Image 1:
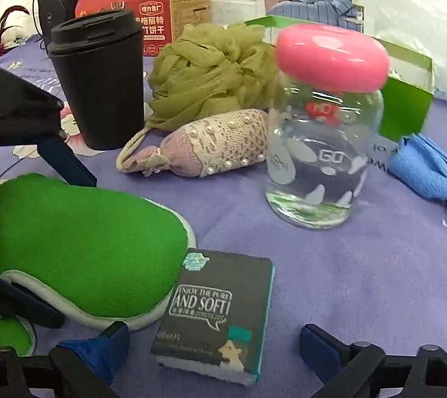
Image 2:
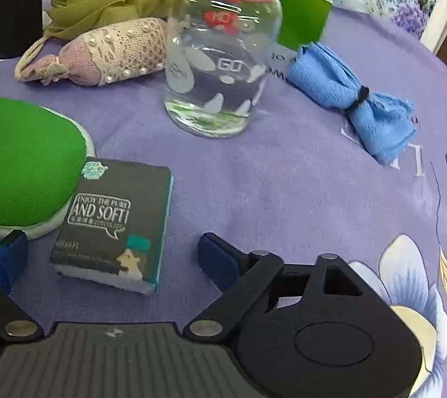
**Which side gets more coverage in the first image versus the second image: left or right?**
left

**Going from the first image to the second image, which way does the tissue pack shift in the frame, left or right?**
left

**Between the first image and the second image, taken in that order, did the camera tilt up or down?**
down

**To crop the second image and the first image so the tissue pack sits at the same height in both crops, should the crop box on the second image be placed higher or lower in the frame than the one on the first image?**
higher

